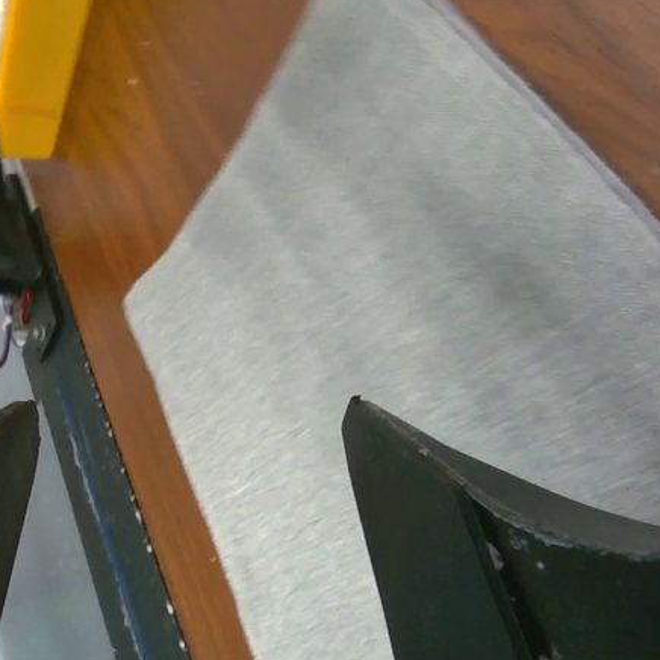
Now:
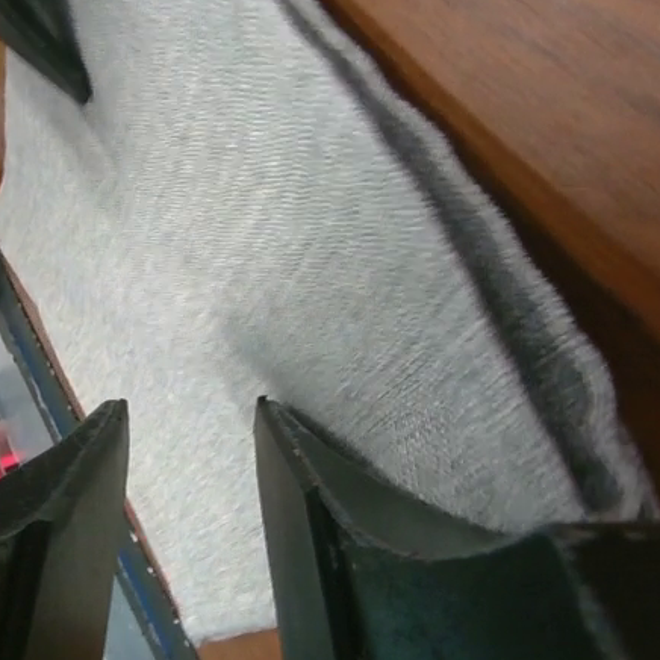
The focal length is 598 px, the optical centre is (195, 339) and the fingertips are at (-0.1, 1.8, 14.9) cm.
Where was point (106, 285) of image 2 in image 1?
[292, 371]
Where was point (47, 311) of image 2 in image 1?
[172, 380]
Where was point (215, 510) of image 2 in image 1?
[367, 583]
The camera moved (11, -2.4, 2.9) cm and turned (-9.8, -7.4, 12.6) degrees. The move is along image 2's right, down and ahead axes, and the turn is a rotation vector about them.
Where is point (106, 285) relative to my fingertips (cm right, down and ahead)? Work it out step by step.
Match in image 1: (292, 371)
Lens distortion: small
Without the rotation = (292, 371) rotated by (9.8, 7.4, -12.6) degrees = (368, 237)
Shift in x = 368 - 106 = 262 px
Pixels from centre = 368 - 195 = 173 px
Depth = (focal length * move right - pixels from centre * move ahead) / shift = (598 * 11 - 173 * 2.9) / 262 = (6578 - 501.7) / 262 = 6076.3 / 262 = 23.2 cm
Right of the camera = (x - centre x) * depth / focal length = (106 - 195) * 23.2 / 598 = -3.5 cm
Down from the camera = (y - centre y) * depth / focal length = (285 - 339) * 23.2 / 598 = -2.1 cm
Offset = (right, down, depth) - fingertips = (-3.5, -2.1, 23.2) - (-0.1, 1.8, 14.9) = (-3.4, -3.9, 8.3) cm
Between the fingers? no
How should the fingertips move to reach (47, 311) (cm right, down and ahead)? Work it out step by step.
Match in image 1: (172, 380)
Lens distortion: small
Without the rotation = (172, 380) rotated by (9.8, 7.4, -12.6) degrees = (247, 274)
Shift in x = 247 - 47 = 200 px
Pixels from centre = 247 - 195 = 52 px
Depth = (focal length * move right - pixels from centre * move ahead) / shift = (598 * 11 - 52 * 2.9) / 200 = (6578 - 150.8) / 200 = 6427.2 / 200 = 32.1 cm
Right of the camera = (x - centre x) * depth / focal length = (47 - 195) * 32.1 / 598 = -7.9 cm
Down from the camera = (y - centre y) * depth / focal length = (311 - 339) * 32.1 / 598 = -1.5 cm
Offset = (right, down, depth) - fingertips = (-7.9, -1.5, 32.1) - (-0.1, 1.8, 14.9) = (-7.8, -3.3, 17.2) cm
Between the fingers? no
